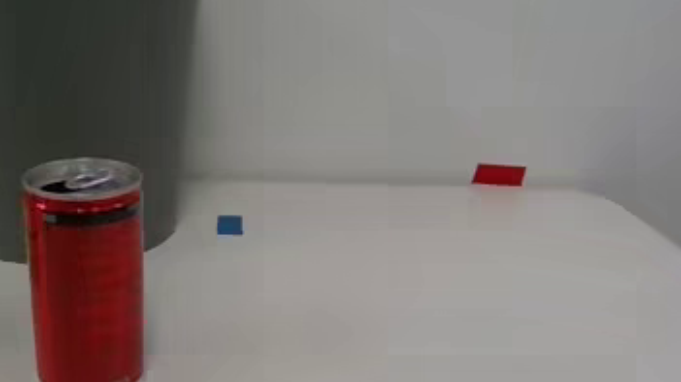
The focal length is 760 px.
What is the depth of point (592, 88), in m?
0.65
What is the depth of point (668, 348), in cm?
42.7
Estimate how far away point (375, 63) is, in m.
0.64
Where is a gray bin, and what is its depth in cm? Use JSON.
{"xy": [24, 26], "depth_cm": 42.7}
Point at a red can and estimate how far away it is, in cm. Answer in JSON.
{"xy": [82, 233], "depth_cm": 32.4}
